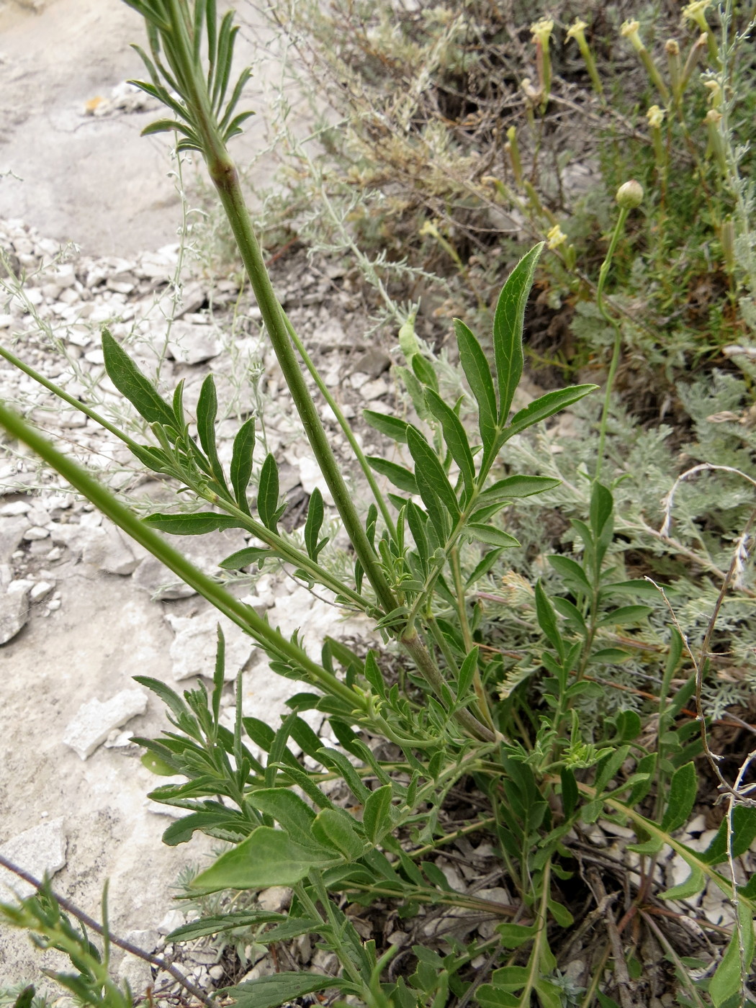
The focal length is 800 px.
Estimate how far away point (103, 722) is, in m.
0.462
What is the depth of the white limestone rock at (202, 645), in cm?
49.1
